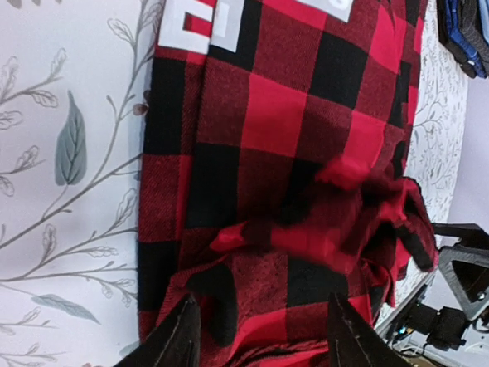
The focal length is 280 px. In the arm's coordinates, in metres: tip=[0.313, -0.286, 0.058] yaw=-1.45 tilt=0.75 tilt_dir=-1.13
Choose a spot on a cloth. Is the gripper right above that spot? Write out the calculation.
Cloth: at (284, 121)
Spot straight below the gripper: (230, 281)
Offset right in the picture ~ 0.051 m
Offset up in the picture ~ 0.059 m
Picture right, in the arm's axes = (cos(yaw), sin(yaw)) = (cos(-1.45), sin(-1.45)) = (0.121, -0.993)
Picture up, in the arm's axes = (-sin(yaw), cos(yaw)) = (0.993, 0.121)
Move = offset right * picture right + offset up * picture up = 0.051 * (0.121, -0.993) + 0.059 * (0.993, 0.121) = (0.065, -0.044) m
Target = tip + move = (0.313, -0.286) + (0.065, -0.044) = (0.378, -0.330) m
Distance to move = sqrt(0.065**2 + (-0.044)**2) = 0.078 m
Lined up (within 0.02 m)? 0.078 >= 0.02, so no
